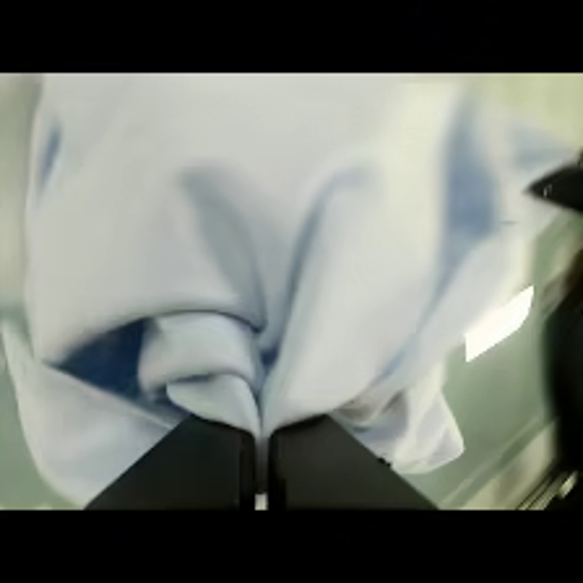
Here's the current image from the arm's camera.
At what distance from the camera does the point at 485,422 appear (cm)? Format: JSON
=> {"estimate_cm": 51.3}
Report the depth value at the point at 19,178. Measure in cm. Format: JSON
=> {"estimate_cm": 23.9}
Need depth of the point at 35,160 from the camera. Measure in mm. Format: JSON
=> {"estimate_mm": 241}
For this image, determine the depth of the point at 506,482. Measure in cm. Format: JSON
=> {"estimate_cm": 54.3}
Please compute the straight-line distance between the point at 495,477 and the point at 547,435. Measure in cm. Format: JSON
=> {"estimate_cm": 9.8}
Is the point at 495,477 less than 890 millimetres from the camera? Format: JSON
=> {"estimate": true}
